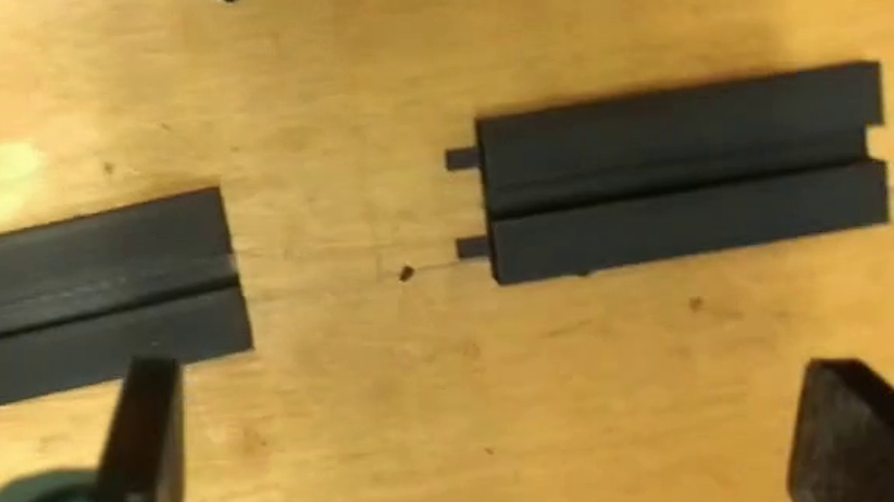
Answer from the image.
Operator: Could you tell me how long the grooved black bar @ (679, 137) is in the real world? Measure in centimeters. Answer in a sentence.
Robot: Lengthwise, the grooved black bar @ (679, 137) comes in at around 15.6 centimeters.
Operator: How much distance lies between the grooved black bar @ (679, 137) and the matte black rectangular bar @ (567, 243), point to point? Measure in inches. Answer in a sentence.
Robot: Going straight from the grooved black bar @ (679, 137) to the matte black rectangular bar @ (567, 243) covers 2.3 inches.
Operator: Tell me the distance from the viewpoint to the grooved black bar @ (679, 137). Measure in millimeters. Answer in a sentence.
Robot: From the viewpoint of this photo, the grooved black bar @ (679, 137) is 435 millimeters away.
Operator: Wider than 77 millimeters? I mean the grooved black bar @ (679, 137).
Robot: No
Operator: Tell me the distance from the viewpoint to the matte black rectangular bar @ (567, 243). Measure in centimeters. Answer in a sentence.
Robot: The z-distance from the camera to the matte black rectangular bar @ (567, 243) is 43.9 centimeters.
